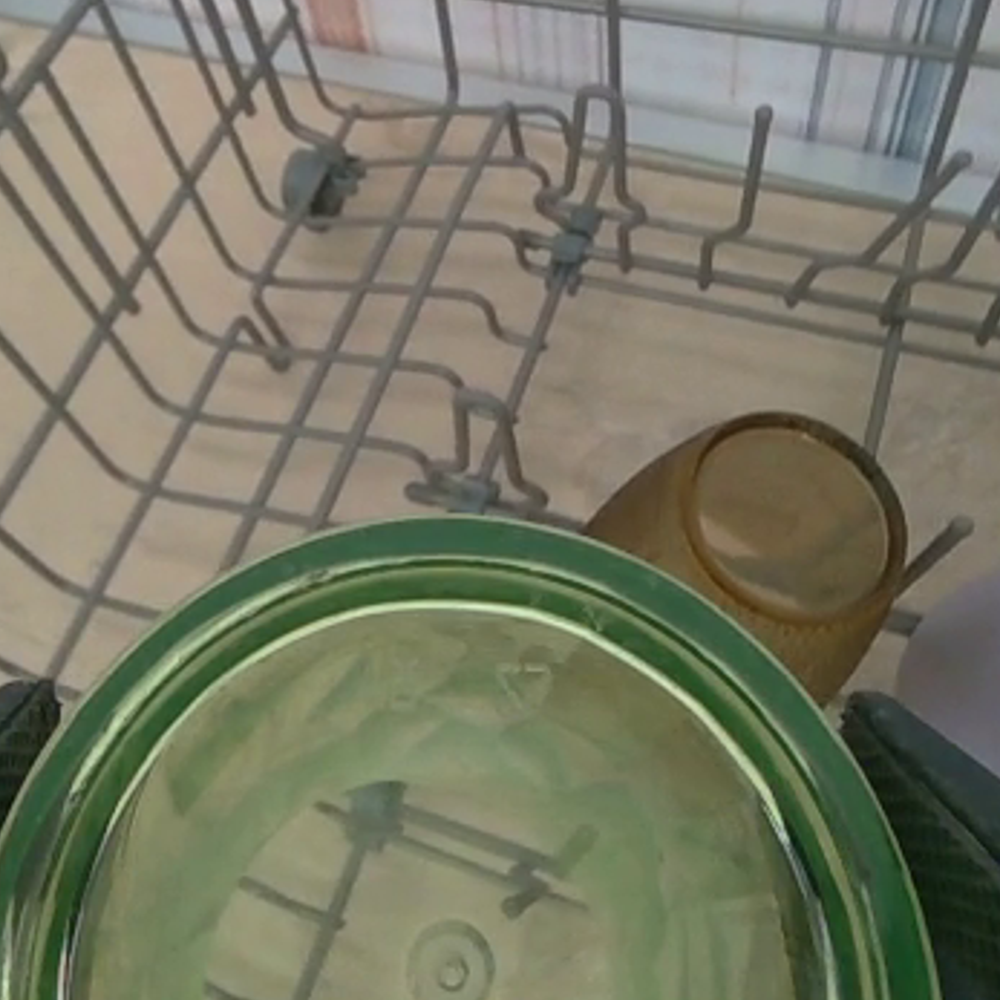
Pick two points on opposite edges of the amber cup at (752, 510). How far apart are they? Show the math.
Real size ≈ 5.4 cm
Opposite edges: (670, 449), (888, 610)
Size in the image = √((888 − 670)² + (610 − 449)²) = 271 px
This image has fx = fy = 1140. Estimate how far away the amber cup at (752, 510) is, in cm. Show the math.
Distance = focal length × real size ÷ size in the image = 1140 × 5.4 ÷ 271 = 22.7 cm
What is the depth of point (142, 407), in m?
0.434
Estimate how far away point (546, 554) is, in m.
0.093
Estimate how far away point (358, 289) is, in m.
0.398
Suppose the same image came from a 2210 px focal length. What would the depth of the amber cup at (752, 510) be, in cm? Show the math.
Distance = focal length × real size ÷ size in the image = 2210 × 5.4 ÷ 271 = 44.0 cm
